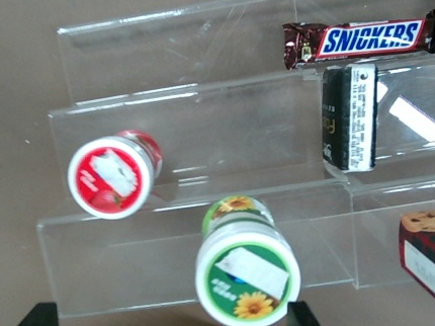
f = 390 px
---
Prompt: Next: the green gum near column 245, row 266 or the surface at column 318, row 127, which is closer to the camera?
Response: the green gum near column 245, row 266

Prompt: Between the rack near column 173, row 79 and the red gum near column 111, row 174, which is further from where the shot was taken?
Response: the rack

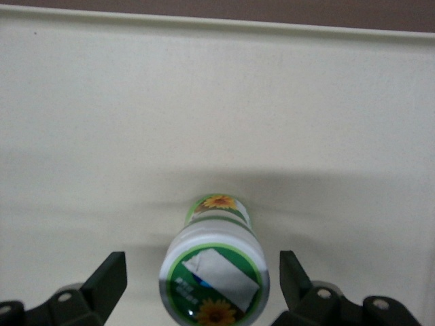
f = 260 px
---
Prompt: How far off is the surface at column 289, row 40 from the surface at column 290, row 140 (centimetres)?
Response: 7.3 cm

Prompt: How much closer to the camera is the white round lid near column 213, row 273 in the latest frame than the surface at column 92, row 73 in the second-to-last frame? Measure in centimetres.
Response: 28.4 cm

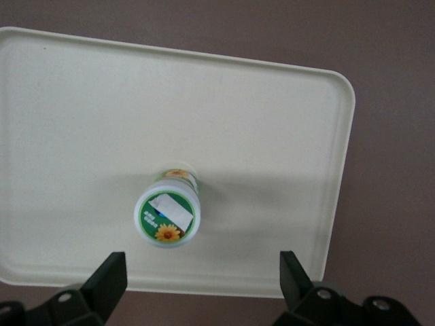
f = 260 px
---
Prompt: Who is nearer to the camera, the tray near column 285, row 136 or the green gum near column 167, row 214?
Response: the green gum

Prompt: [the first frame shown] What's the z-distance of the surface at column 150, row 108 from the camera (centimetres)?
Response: 41.5 cm

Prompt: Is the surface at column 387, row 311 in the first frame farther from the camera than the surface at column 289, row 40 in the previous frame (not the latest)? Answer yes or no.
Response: yes

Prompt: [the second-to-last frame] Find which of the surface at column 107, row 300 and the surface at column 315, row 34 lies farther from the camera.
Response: the surface at column 315, row 34

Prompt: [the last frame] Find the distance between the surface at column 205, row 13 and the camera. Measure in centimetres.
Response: 27.0 cm

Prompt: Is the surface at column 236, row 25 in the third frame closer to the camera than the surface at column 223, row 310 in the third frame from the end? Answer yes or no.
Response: no

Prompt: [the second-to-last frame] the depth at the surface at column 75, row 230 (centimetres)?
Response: 21.0 cm

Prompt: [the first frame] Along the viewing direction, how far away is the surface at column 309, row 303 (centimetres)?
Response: 45.8 cm

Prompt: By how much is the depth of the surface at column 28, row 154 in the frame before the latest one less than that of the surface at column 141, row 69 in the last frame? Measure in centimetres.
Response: 7.0 cm

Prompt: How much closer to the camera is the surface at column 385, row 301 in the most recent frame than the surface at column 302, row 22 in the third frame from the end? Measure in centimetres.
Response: 31.4 cm

